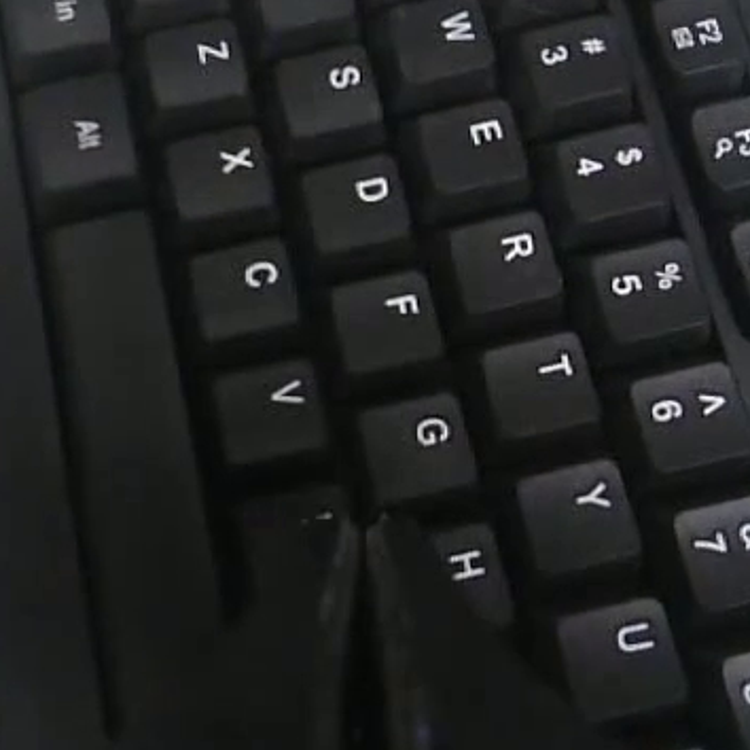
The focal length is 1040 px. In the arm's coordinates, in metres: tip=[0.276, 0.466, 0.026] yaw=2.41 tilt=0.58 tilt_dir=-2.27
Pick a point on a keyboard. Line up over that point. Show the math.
Keyboard: at (460, 208)
Going straight down, the gripper lands at: (359, 643)
Offset right in the picture ≈ 0.014 m
Offset up in the picture ≈ 0.062 m
Picture right, in the arm's axes = (cos(yaw), sin(yaw)) = (cos(2.41), sin(2.41)) = (-0.744, 0.668)
Picture up, in the arm's axes = (-sin(yaw), cos(yaw)) = (-0.668, -0.744)
Move = offset right * picture right + offset up * picture up = 0.014 * (-0.744, 0.668) + 0.062 * (-0.668, -0.744) = (-0.052, -0.037) m
New position = tip + move = (0.276, 0.466) + (-0.052, -0.037) = (0.224, 0.429) m
Length of the move = sqrt((-0.052)^2 + (-0.037)^2) = 0.064 m
Already lined up (within 0.02 m)? 0.064 >= 0.02, so no
